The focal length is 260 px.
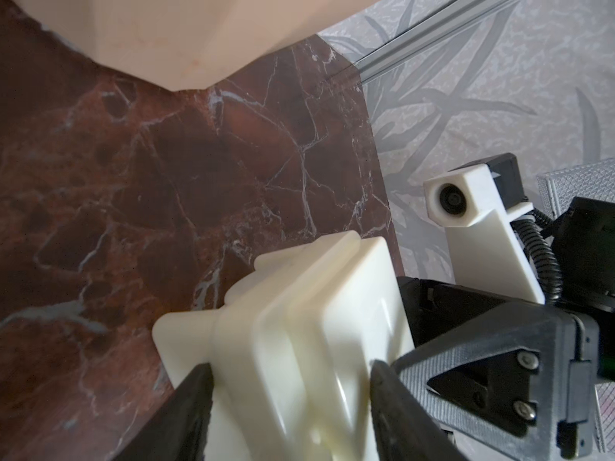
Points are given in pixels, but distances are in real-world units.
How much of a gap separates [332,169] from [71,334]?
270mm

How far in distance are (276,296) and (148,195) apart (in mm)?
90

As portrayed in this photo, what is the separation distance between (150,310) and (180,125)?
98 mm

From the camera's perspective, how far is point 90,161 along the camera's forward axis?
107 mm

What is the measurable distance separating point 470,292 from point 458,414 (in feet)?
0.225

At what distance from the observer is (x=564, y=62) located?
1.325 feet

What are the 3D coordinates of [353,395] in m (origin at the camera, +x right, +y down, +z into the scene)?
(0.015, 0.049, 0.085)

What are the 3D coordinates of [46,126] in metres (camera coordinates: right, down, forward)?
(-0.105, -0.039, 0.096)

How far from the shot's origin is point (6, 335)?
80 millimetres

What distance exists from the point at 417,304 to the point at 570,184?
307 millimetres

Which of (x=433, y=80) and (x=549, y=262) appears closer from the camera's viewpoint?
(x=549, y=262)

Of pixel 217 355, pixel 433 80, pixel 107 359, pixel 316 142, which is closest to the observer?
pixel 217 355

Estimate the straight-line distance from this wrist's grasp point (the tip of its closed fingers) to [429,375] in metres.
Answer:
0.064

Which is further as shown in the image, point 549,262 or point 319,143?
point 319,143

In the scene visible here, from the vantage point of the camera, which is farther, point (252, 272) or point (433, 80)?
point (433, 80)

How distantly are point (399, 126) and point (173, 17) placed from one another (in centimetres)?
50.6

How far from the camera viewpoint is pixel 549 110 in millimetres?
421

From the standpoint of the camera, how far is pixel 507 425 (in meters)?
0.126

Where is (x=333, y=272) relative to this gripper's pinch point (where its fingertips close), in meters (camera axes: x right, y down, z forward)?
(0.017, -0.034, 0.009)

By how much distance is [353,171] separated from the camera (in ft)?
1.202

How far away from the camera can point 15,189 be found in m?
0.086

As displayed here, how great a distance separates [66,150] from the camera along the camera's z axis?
3.96 inches

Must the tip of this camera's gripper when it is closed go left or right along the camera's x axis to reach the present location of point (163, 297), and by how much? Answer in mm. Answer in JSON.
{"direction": "left", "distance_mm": 65}

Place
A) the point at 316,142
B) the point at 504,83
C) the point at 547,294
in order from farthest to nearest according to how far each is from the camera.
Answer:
1. the point at 504,83
2. the point at 316,142
3. the point at 547,294

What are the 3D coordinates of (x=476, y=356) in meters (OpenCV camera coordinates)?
(0.074, 0.052, 0.121)

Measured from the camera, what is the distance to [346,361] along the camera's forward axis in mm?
85

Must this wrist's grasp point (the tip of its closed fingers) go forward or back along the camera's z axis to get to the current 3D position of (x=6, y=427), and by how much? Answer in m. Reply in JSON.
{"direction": "back", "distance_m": 0.019}
